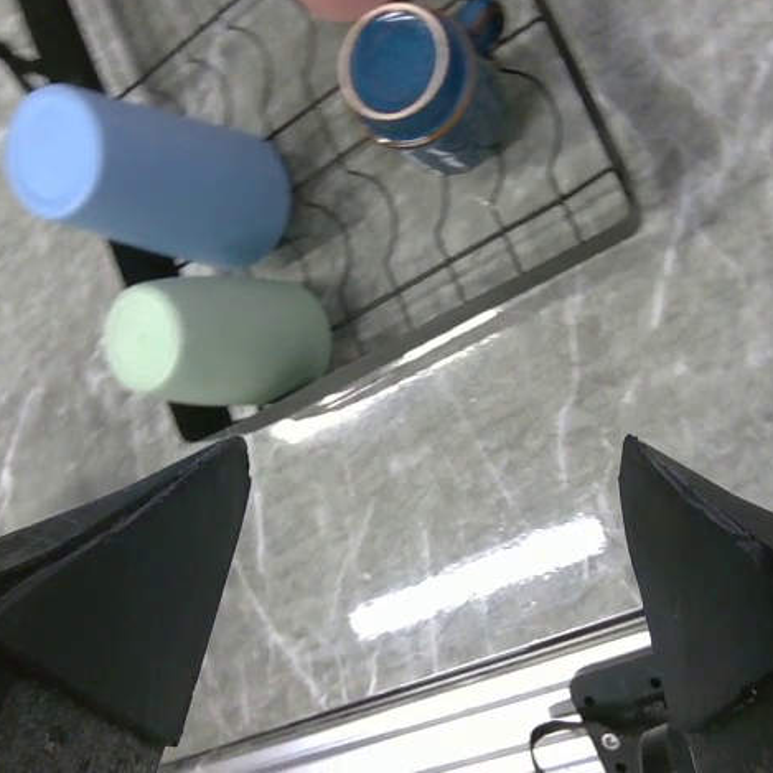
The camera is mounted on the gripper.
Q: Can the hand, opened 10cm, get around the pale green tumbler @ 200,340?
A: yes
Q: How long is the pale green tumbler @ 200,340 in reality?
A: approximately 12.1cm
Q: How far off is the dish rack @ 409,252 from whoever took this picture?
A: approximately 39.0cm
